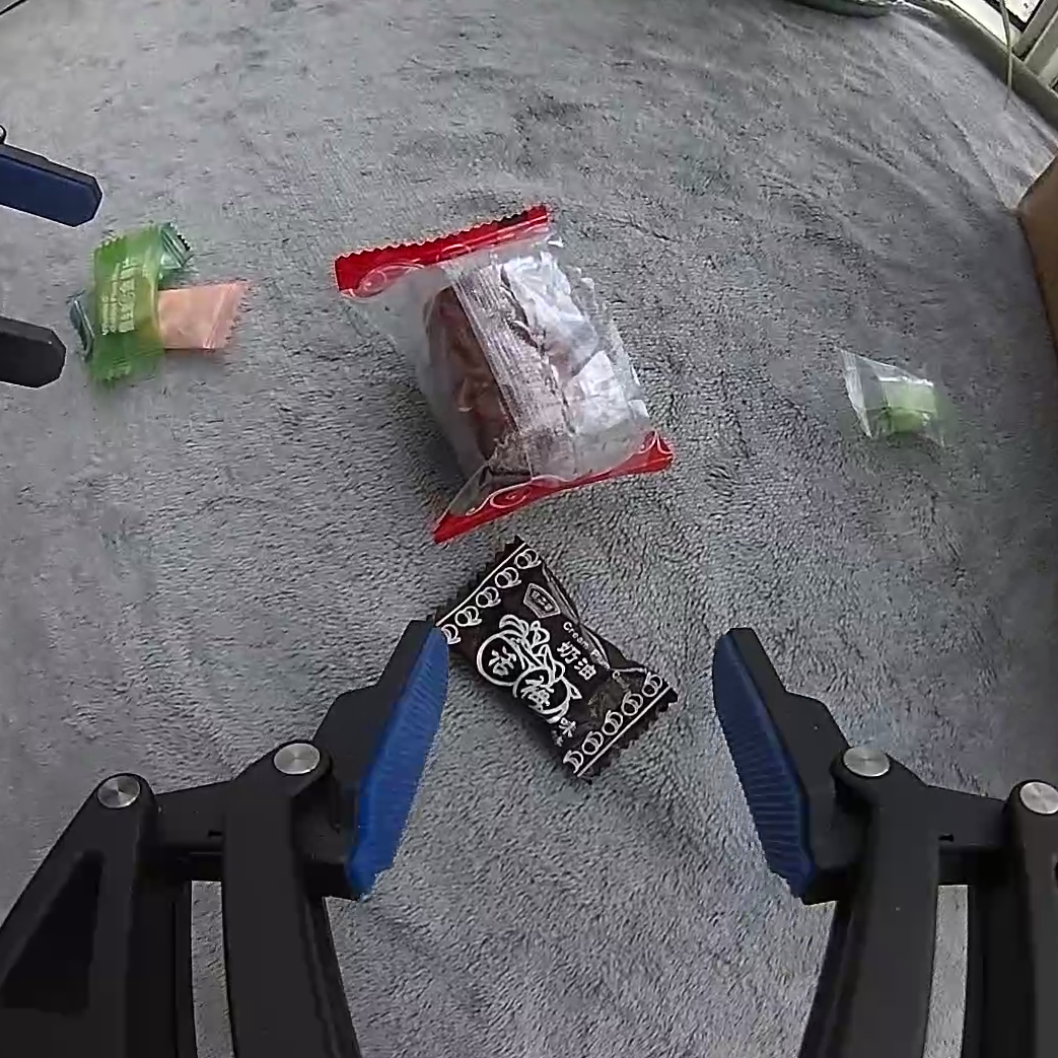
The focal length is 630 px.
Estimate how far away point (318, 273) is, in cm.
16.2
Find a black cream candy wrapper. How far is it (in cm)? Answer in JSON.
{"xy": [517, 629], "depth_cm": 12.9}
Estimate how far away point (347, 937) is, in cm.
10.8
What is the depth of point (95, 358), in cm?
13.9
